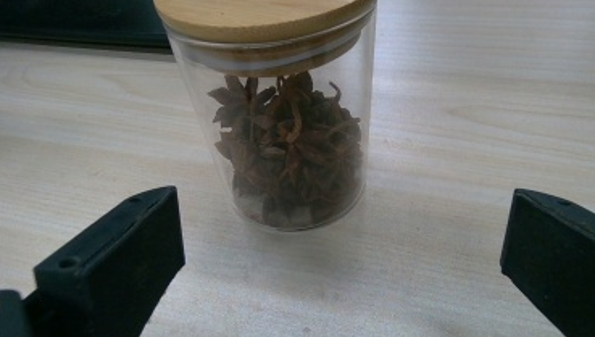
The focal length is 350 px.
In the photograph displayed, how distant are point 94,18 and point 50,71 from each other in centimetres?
7.4

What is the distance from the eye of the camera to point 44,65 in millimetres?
272

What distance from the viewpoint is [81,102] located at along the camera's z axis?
230mm

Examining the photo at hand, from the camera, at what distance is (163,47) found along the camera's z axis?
262 mm

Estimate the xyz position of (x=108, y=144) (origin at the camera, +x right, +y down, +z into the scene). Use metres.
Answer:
(-0.104, -0.013, 0.196)

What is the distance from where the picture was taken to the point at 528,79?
20.1 centimetres

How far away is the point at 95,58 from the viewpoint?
27.2cm

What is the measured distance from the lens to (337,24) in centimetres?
8.8

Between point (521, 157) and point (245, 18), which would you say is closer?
point (245, 18)

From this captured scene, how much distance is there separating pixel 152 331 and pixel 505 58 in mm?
242

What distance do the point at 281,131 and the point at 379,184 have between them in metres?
0.07

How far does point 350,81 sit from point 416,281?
2.94 inches

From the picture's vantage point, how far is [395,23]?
10.54 inches

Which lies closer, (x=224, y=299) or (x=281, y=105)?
(x=281, y=105)

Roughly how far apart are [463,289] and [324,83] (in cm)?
8.6

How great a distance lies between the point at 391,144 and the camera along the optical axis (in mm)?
174

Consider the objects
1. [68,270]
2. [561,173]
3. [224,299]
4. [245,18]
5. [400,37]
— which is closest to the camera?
[68,270]

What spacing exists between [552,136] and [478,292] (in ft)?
0.32

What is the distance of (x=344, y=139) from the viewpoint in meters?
0.12

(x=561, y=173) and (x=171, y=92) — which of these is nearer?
(x=561, y=173)

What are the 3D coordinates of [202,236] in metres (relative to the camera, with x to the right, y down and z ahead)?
(-0.040, 0.028, 0.147)

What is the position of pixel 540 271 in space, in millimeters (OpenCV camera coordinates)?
(55, 23, 76)

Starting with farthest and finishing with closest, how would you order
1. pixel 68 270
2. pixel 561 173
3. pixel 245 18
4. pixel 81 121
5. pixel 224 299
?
pixel 81 121 > pixel 561 173 > pixel 224 299 > pixel 245 18 > pixel 68 270
